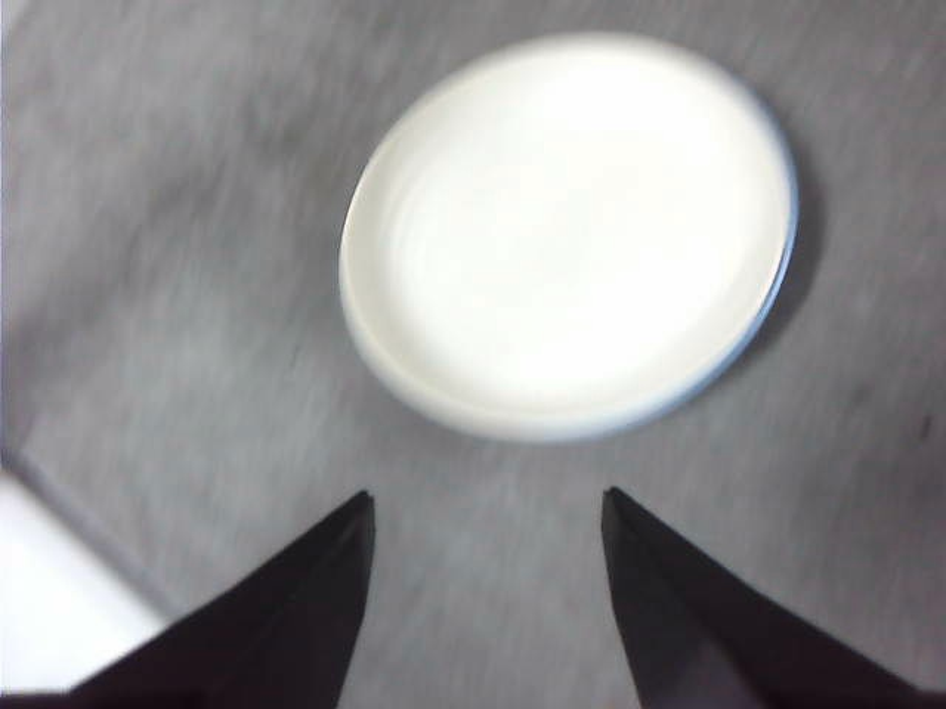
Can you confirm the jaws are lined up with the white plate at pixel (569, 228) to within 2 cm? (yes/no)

no

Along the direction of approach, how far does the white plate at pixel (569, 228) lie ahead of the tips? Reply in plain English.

Measured along the approach axis, the fingertips are short of the white plate at pixel (569, 228) by 22.3 cm.

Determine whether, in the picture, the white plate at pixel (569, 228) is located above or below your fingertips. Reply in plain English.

In the picture, the white plate at pixel (569, 228) is above the fingertips.

